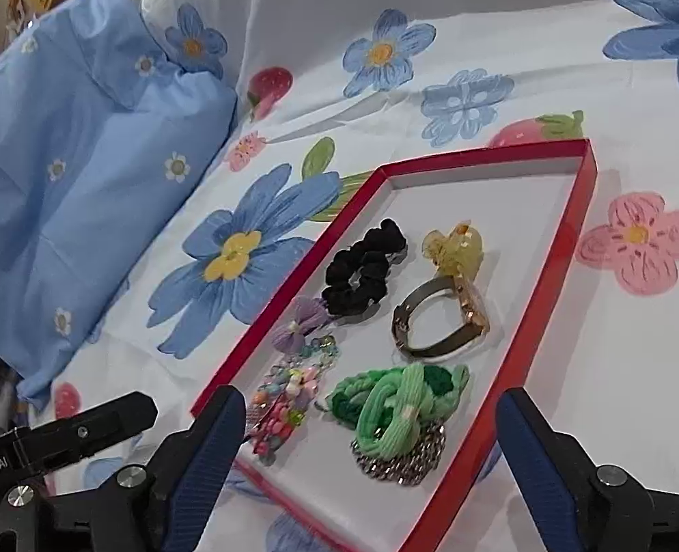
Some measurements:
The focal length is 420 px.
the spot at pixel (373, 250) camera distance:
32 centimetres.
the spot at pixel (587, 44) distance from lens:
32 centimetres.
distance camera to the spot at pixel (660, 369):
15 centimetres.
